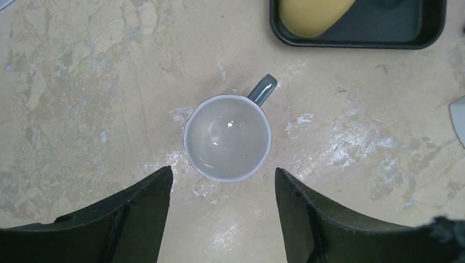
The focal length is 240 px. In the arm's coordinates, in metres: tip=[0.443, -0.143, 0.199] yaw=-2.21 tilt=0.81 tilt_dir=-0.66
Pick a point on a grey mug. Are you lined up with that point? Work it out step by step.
Grey mug: at (227, 137)
Where the gripper would land, going straight down: (225, 151)
Offset right in the image ~ 0.002 m
Offset up in the image ~ 0.015 m
Image right, in the arm's axes = (cos(yaw), sin(yaw)) = (cos(-2.21), sin(-2.21)) = (-0.597, -0.803)
Image up, in the arm's axes = (-sin(yaw), cos(yaw)) = (0.803, -0.597)
Move = offset right * image right + offset up * image up = 0.002 * (-0.597, -0.803) + 0.015 * (0.803, -0.597) = (0.011, -0.011) m
New position = tip + move = (0.443, -0.143) + (0.011, -0.011) = (0.454, -0.154) m
Length of the move = sqrt(0.011**2 + (-0.011)**2) = 0.016 m
Lined up (within 0.02 m)? 0.016 < 0.02, so yes
